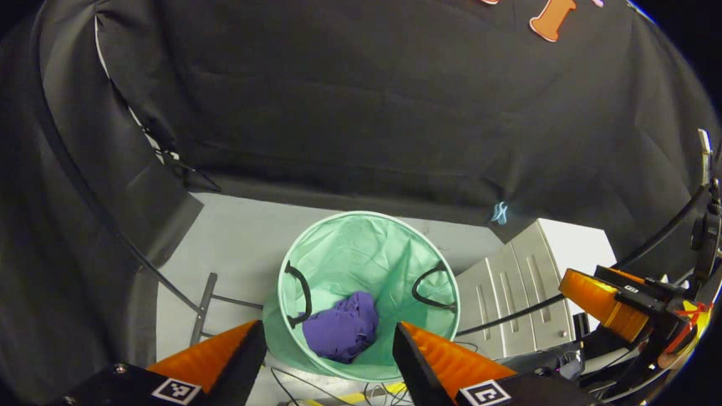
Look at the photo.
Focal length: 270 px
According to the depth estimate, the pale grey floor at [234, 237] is 38 inches from the camera.
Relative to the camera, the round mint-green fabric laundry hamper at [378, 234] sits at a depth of 27 inches.
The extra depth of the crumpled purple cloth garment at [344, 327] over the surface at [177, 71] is 9 inches.
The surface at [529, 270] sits 25 inches from the camera.
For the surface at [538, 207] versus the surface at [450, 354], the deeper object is the surface at [538, 207].
